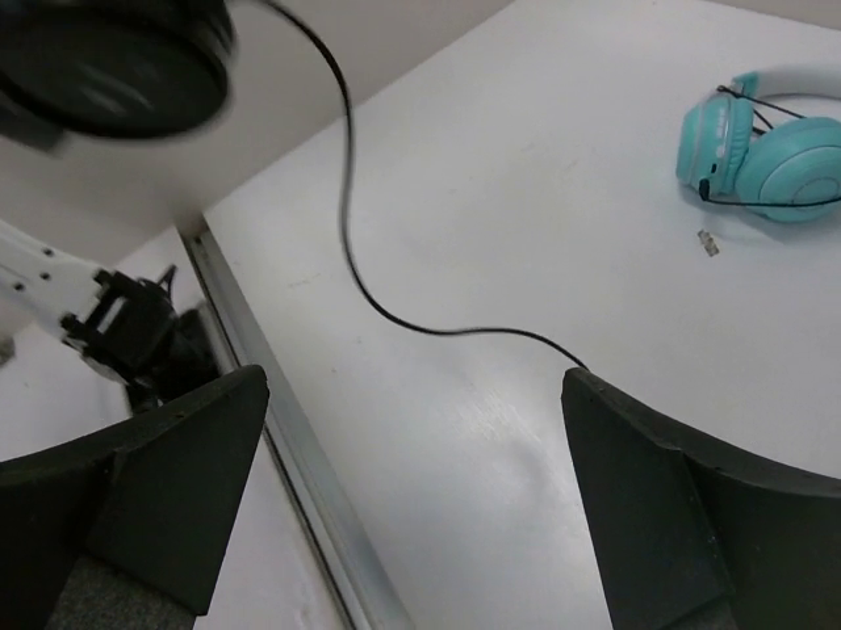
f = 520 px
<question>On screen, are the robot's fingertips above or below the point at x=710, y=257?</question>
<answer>below</answer>
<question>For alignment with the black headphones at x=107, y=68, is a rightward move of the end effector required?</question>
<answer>nope</answer>
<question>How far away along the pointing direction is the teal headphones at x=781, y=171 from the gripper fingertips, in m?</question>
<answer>about 0.259 meters</answer>
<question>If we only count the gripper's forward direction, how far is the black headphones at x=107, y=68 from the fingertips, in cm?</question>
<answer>about 6.7 centimeters</answer>
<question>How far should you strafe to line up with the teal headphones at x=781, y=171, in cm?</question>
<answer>27.5 centimeters to the right</answer>
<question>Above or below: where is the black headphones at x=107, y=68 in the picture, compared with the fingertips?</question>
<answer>above</answer>
